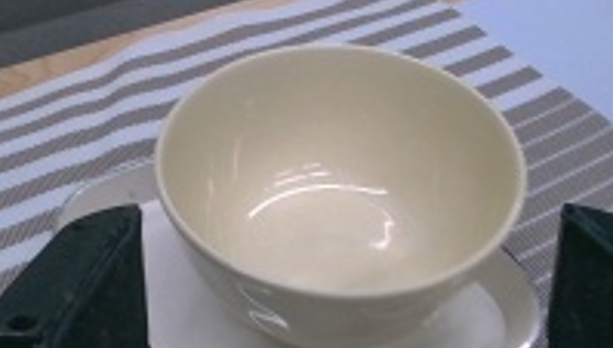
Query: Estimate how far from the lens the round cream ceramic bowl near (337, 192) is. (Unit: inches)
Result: 11.0 in
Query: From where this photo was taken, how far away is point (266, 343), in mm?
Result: 241 mm
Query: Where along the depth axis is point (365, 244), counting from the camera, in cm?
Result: 27.4 cm
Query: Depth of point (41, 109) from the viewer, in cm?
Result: 34.1 cm
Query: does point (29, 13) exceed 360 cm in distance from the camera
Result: No
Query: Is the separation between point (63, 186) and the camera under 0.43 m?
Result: Yes
